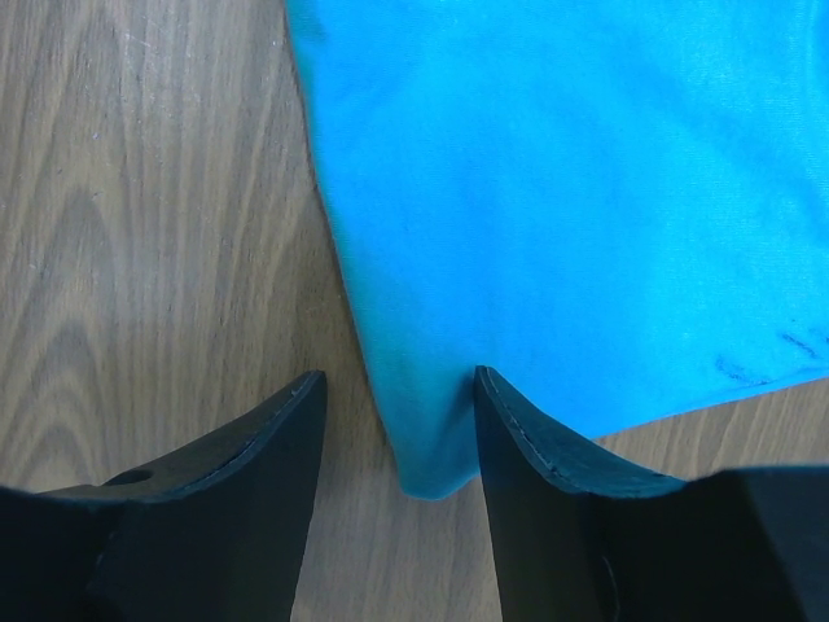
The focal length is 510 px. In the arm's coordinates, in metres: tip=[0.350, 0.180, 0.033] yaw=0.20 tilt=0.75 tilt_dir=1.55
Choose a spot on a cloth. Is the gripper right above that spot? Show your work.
Cloth: at (577, 191)
Going straight down, the gripper lands at: (398, 379)
Offset right in the picture ≈ 0.055 m
Offset up in the picture ≈ 0.055 m
Picture right, in the arm's axes = (cos(yaw), sin(yaw)) = (cos(0.20), sin(0.20)) = (0.980, 0.199)
Picture up, in the arm's axes = (-sin(yaw), cos(yaw)) = (-0.199, 0.980)
Move = offset right × picture right + offset up × picture up = 0.055 × (0.980, 0.199) + 0.055 × (-0.199, 0.980) = (0.043, 0.065) m
New position = tip + move = (0.350, 0.180) + (0.043, 0.065) = (0.393, 0.245) m
Distance to move = √(0.043² + 0.065²) = 0.078 m
Lined up (within 0.02 m)? 0.078 ≥ 0.02, so no
